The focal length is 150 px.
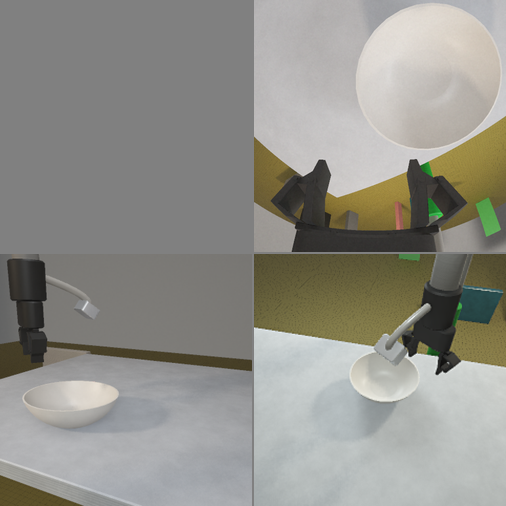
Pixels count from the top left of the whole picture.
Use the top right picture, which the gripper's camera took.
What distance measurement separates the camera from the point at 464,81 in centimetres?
18.2

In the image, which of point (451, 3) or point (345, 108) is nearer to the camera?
point (451, 3)

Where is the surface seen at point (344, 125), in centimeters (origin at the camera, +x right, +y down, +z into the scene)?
(-5.9, 0.0, 24.0)

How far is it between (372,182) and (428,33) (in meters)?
0.321

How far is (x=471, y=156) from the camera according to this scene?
1313mm

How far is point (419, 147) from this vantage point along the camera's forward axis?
0.646 feet

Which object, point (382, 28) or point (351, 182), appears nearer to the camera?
point (382, 28)

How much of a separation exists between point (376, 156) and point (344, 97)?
13.3cm

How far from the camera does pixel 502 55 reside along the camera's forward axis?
0.527 ft

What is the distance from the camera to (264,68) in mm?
174

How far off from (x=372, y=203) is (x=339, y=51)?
205.2 centimetres

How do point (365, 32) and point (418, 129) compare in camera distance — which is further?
point (418, 129)

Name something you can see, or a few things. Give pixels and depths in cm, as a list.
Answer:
- bowl (428, 76): 18.8 cm

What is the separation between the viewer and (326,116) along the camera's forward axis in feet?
0.752

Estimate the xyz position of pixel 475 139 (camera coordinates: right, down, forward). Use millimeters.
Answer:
(897, 126, 1178)

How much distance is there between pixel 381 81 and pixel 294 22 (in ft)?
0.493

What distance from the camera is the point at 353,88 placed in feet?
0.666

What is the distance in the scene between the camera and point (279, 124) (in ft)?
0.781
